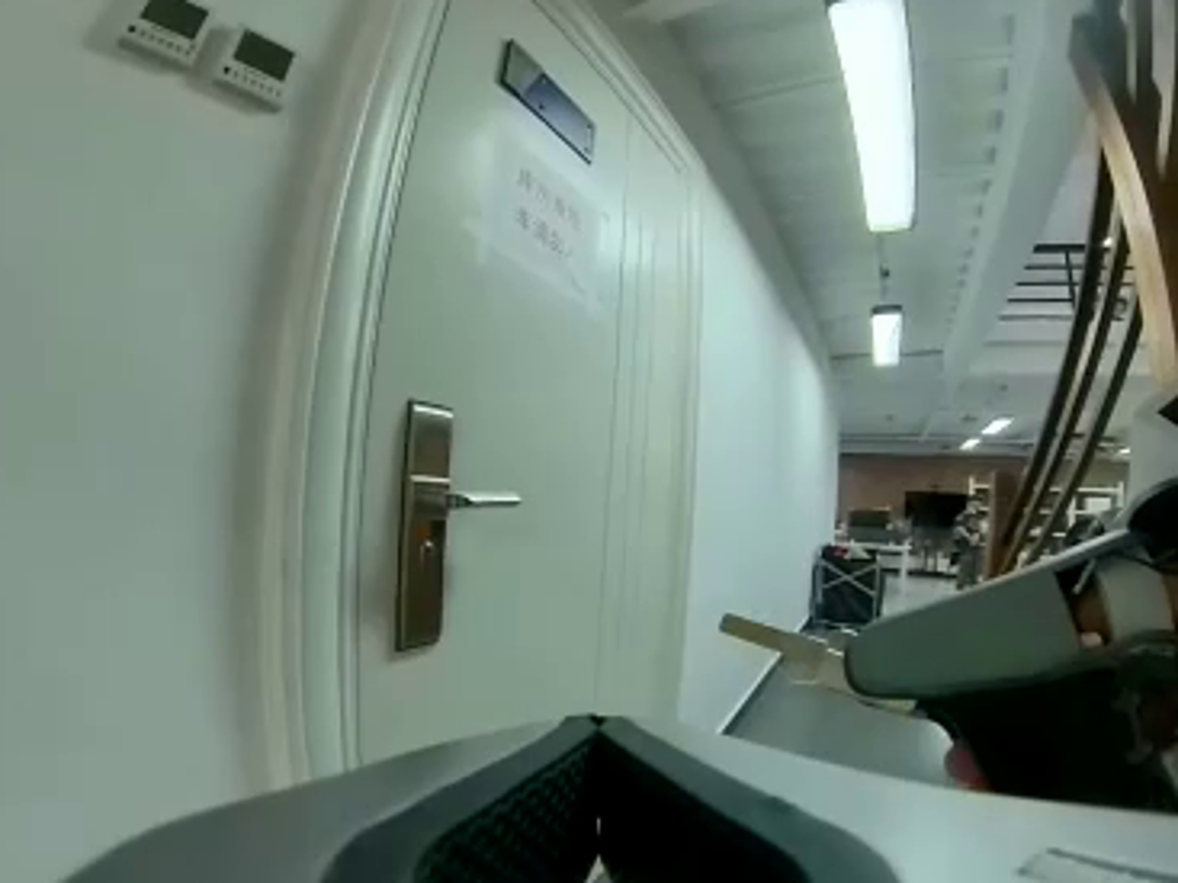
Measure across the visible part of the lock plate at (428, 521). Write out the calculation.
Actual span: about 32.6 cm
Edge pixels: (420, 647), (428, 403)
Span in pixels = sqrt((428 - 420)^2 + (647 - 403)^2) = 244 px
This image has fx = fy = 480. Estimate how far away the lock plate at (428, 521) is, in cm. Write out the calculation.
Distance from the camera = focal length * actual span / span in pixels = 480 * 32.6 / 244 = 64.1 cm
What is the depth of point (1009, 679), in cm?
10.8
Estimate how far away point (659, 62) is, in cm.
114.6
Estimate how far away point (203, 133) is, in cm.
32.9
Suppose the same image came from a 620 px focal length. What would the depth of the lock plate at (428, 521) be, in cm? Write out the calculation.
Distance from the camera = focal length * actual span / span in pixels = 620 * 32.6 / 244 = 82.8 cm
